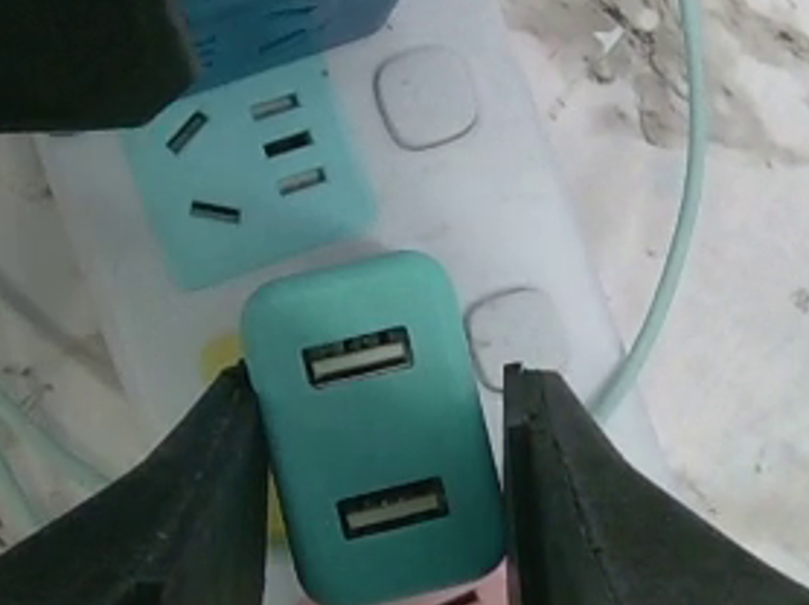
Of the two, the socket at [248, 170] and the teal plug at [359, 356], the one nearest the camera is the teal plug.
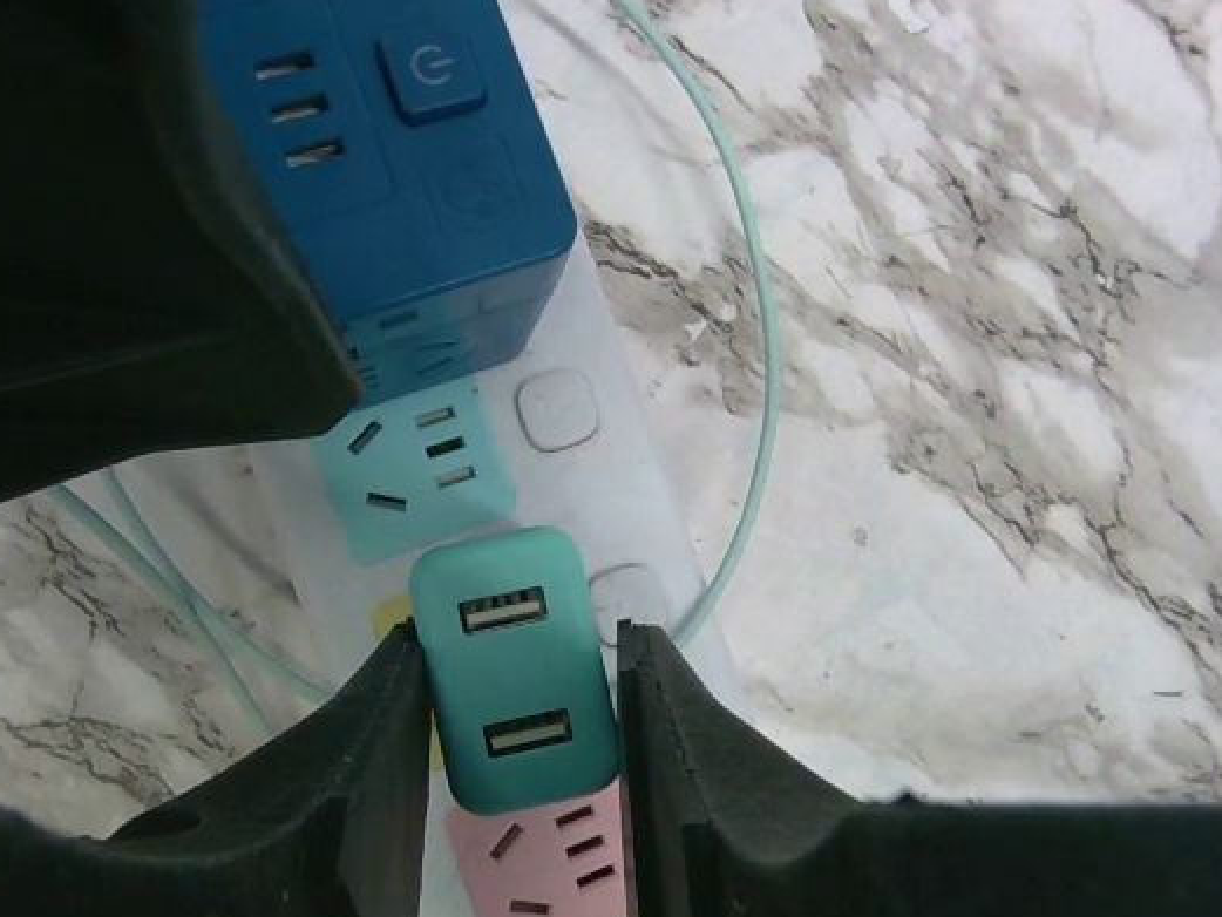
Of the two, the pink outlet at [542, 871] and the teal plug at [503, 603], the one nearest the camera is the teal plug.
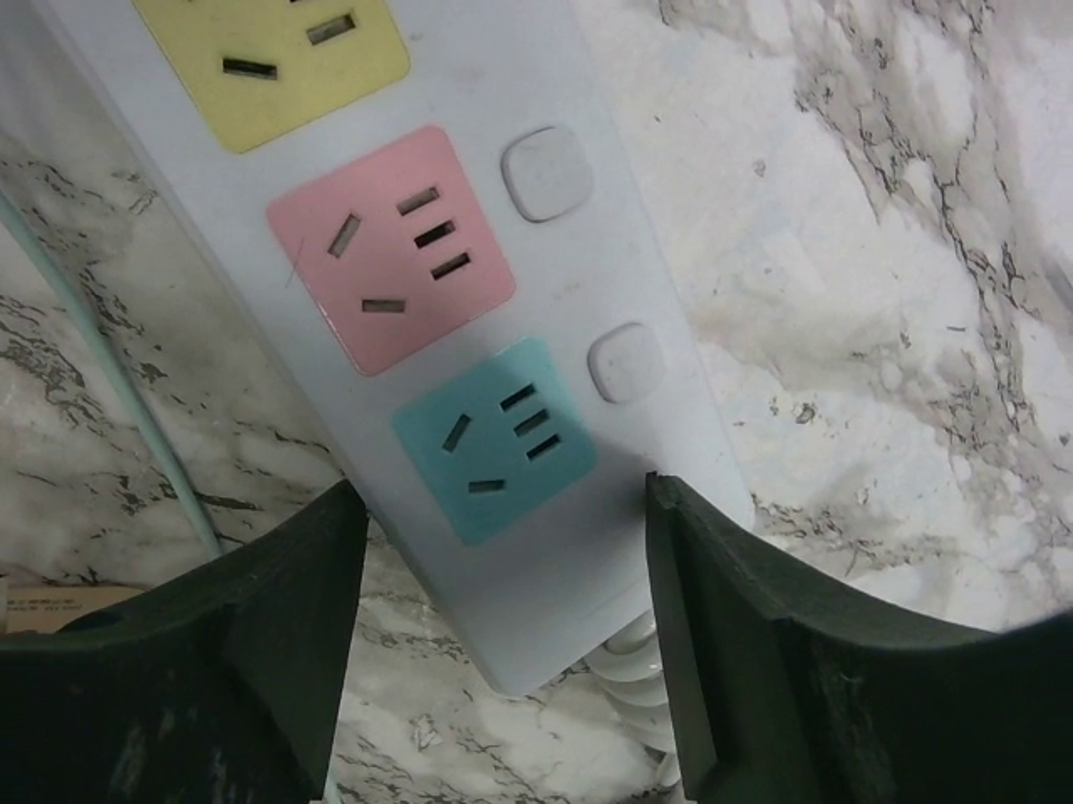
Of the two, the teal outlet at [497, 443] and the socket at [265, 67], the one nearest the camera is the socket.
